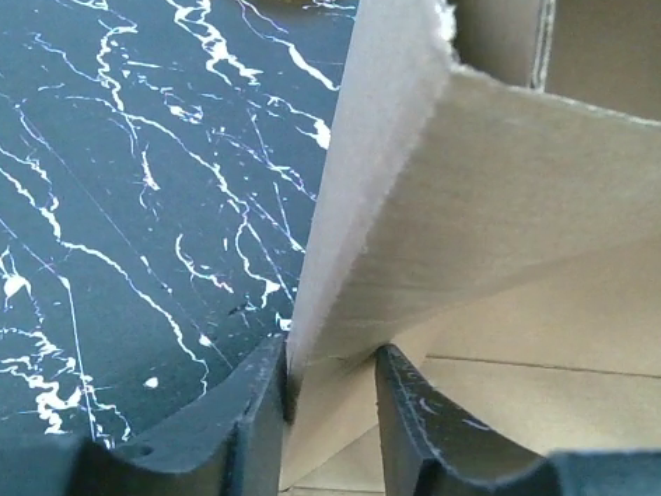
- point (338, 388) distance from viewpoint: 14.6 cm
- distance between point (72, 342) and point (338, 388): 12.6 cm
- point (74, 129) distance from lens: 28.7 cm
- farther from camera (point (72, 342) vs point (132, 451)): point (72, 342)
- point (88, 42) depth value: 33.2 cm
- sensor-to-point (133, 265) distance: 24.3 cm
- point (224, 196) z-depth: 27.6 cm
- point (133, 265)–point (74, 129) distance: 9.3 cm
